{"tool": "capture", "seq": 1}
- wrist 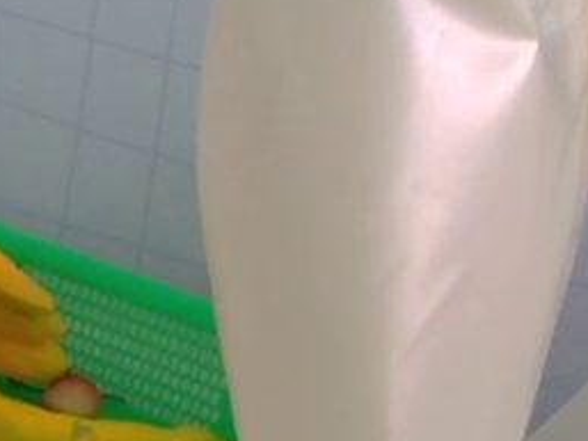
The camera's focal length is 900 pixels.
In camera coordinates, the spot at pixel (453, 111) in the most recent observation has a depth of 0.072 meters.
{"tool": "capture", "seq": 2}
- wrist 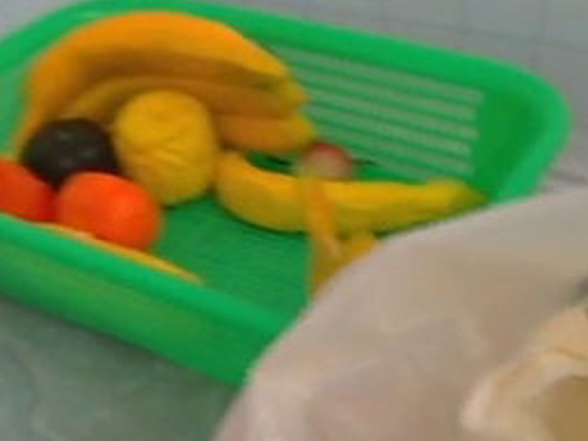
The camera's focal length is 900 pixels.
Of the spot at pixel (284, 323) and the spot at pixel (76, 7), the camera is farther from the spot at pixel (76, 7).
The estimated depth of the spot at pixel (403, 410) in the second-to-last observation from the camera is 0.067 meters.
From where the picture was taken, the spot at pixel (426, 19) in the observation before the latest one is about 0.071 meters away.
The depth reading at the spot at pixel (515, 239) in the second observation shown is 0.117 meters.
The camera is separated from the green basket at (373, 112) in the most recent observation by 0.592 meters.
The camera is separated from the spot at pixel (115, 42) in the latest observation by 0.589 meters.
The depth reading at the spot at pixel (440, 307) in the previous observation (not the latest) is 0.070 meters.
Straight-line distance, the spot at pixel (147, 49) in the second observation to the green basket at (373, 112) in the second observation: 0.151 meters.
